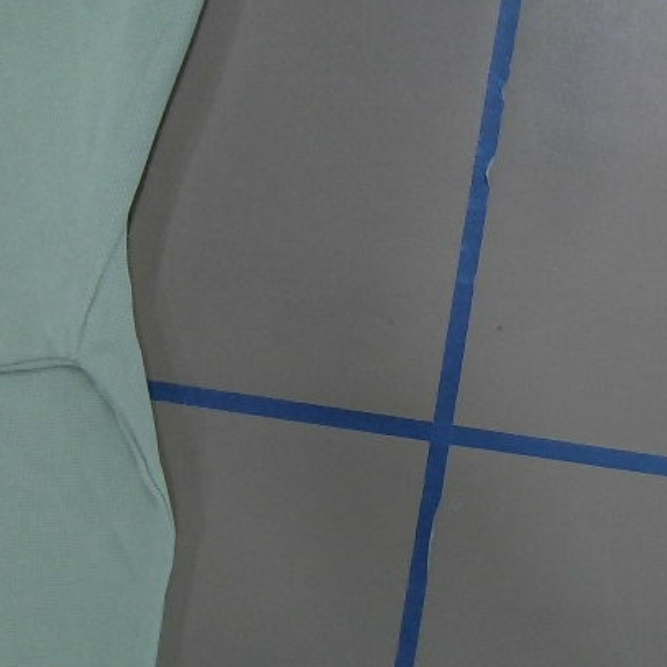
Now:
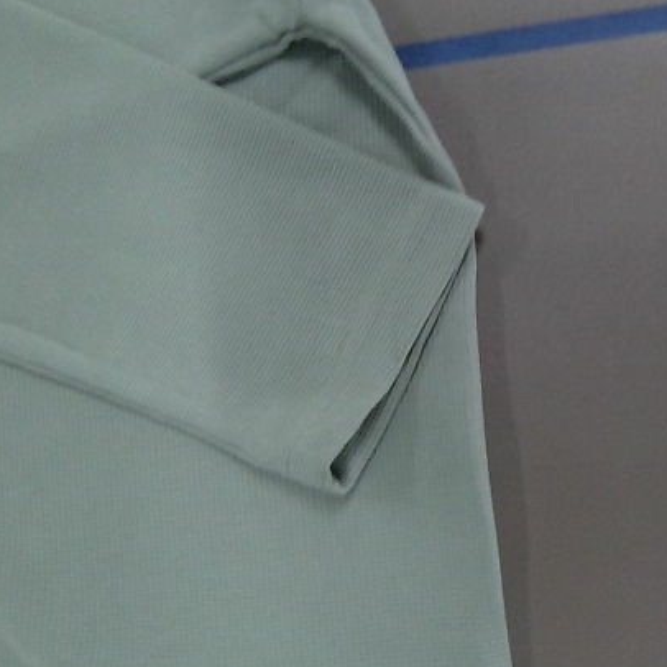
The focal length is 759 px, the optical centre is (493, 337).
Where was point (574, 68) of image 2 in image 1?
[280, 444]
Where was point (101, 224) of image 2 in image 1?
out of view
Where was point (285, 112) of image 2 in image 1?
[55, 424]
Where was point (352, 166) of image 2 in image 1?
[100, 478]
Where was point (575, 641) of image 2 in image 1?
out of view
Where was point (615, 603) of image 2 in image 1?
out of view
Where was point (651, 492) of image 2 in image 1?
out of view
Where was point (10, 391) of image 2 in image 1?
out of view
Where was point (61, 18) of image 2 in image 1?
out of view
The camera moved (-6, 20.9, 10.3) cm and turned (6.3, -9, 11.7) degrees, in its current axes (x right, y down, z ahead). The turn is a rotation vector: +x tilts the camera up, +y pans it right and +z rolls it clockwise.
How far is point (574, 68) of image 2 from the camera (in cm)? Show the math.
In image 1: (280, 444)
Lens distortion: small
Without the rotation = (280, 444) rotated by (-6.3, 9, -11.7) degrees = (434, 555)
Shift in y = 555 - 68 = 487 px
Pixels from centre = 555 - 337 = 218 px
Depth = (focal length × move down - pixels from centre × move ahead) / shift = (759 × 20.9 - 218 × 10.3) / 487 = (15863.1 - 2245.4) / 487 = 13617.7 / 487 = 28.0 cm
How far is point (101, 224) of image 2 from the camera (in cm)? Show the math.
In image 1: out of view, so can't triangulate
Depth by eye ≈ 29.3 cm
